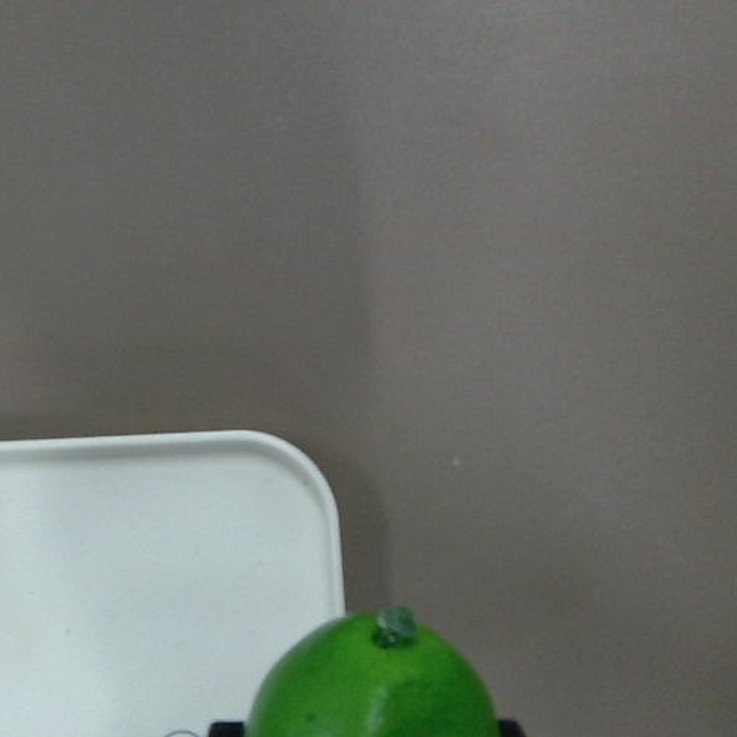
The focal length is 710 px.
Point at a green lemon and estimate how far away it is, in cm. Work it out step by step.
Location: (366, 676)
Edges: (269, 672), (475, 672)
Span in pixels = 475 − 269 = 206 px
True span ≈ 4.1 cm
Depth = focal length × true span ÷ span in pixels = 710 × 4.1 ÷ 206 = 14.1 cm
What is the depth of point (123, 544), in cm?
27.1
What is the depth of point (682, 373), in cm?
24.6
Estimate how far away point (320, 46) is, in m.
0.243
